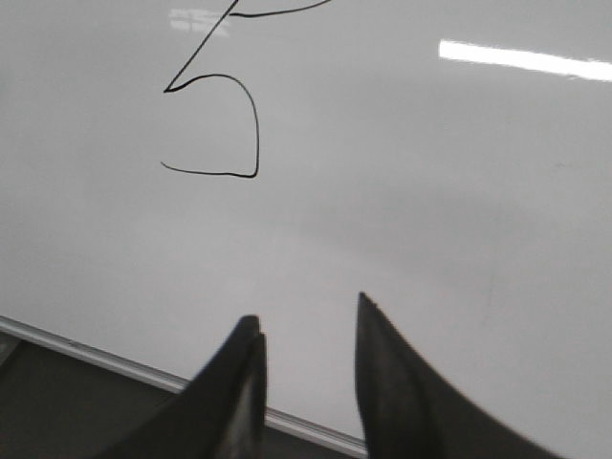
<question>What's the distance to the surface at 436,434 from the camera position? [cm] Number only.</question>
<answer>6.5</answer>
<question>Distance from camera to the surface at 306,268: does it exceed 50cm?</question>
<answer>nope</answer>
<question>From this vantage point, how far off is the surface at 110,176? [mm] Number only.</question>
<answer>400</answer>
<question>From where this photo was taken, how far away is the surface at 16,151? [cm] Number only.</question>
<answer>42.5</answer>
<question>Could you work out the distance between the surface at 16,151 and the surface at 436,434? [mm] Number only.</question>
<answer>462</answer>
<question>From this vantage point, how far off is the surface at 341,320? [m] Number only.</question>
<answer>0.364</answer>
